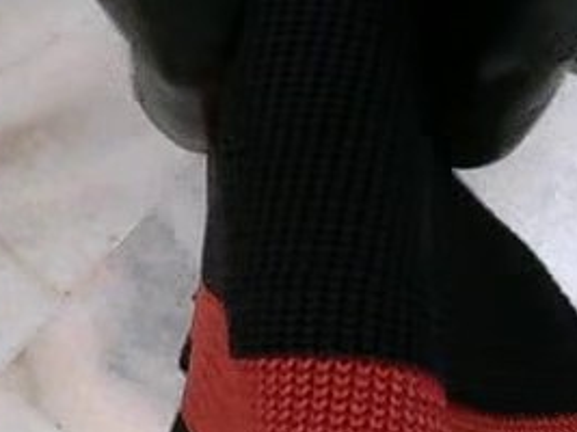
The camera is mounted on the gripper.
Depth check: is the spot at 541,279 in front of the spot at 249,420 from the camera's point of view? No.
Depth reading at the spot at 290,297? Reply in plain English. Its depth is about 6 cm.
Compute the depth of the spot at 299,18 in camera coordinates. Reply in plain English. About 6 cm from the camera.
